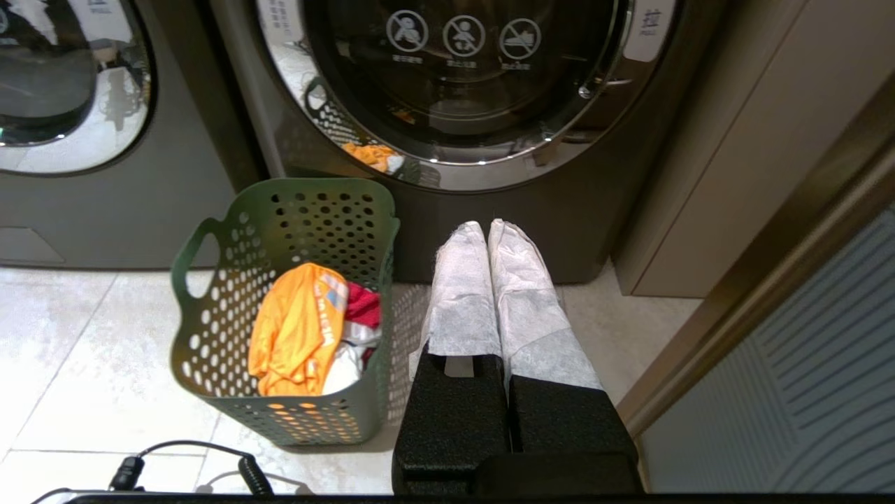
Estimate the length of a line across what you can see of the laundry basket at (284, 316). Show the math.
Real span ~ 42.3 cm
Edge pixels: (284, 178), (284, 445)
Span in pixels = 445 - 178 = 267 px
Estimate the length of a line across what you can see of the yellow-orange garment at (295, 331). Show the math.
Real span ~ 14.3 cm
Edge pixels: (256, 318), (337, 346)
Span in pixels = sqrt((337 - 256)**2 + (346 - 318)**2) = 86 px
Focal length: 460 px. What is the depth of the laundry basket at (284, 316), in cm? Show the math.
Depth = focal length * real span / span in pixels = 460 * 42.3 / 267 = 72.9 cm
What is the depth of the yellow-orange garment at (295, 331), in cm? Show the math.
Depth = focal length * real span / span in pixels = 460 * 14.3 / 86 = 76.5 cm
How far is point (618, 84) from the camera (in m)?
0.61
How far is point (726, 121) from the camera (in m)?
0.64
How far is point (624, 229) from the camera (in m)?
0.93
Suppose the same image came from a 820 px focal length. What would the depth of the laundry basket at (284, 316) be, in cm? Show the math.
Depth = focal length * real span / span in pixels = 820 * 42.3 / 267 = 129.9 cm
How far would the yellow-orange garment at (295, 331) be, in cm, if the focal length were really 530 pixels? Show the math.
Depth = focal length * real span / span in pixels = 530 * 14.3 / 86 = 88.1 cm
